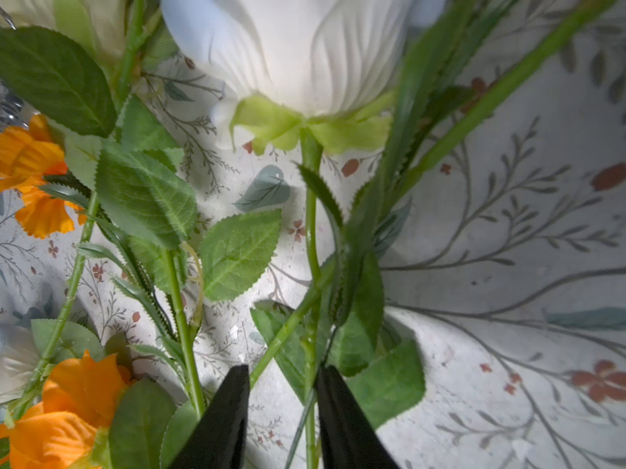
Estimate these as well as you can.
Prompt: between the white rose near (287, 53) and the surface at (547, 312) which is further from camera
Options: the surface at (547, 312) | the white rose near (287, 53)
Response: the surface at (547, 312)

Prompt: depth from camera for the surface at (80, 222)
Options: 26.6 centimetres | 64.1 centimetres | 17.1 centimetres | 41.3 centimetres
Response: 17.1 centimetres

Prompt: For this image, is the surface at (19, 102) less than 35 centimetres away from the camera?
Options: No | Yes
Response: Yes

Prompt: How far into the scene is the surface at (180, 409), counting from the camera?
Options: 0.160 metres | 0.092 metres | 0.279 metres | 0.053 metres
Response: 0.160 metres

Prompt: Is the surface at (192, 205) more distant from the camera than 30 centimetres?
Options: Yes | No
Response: No

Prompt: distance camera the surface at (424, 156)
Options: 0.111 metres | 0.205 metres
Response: 0.111 metres

